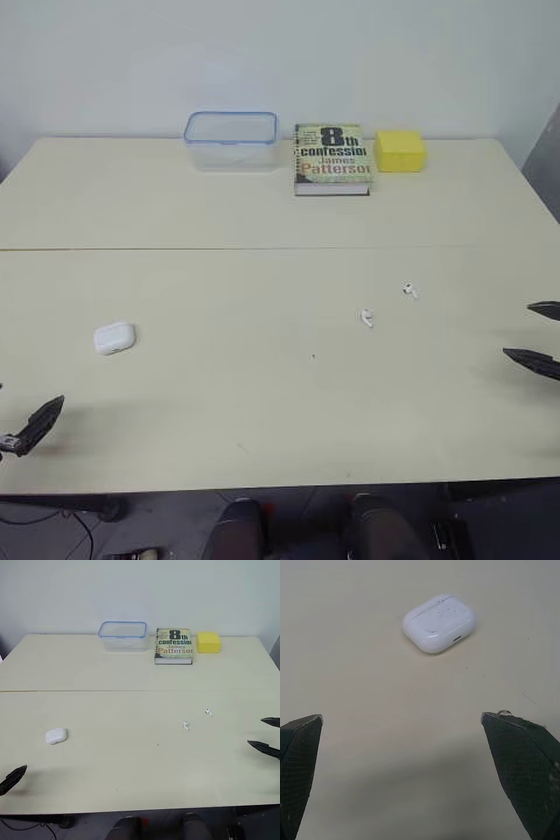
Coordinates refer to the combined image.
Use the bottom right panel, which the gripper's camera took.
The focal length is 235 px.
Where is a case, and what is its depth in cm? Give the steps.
Location: (439, 622)
Opposite edges: (411, 640), (465, 605)
Apparent size = sqrt((465 - 411)^2 + (640 - 605)^2) = 64 px
Actual size ≈ 4.6 cm
Depth = focal length * actual size / apparent size = 235 * 4.6 / 64 = 16.9 cm
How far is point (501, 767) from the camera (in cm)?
8.6
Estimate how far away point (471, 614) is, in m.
0.16
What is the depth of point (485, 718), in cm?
9.9
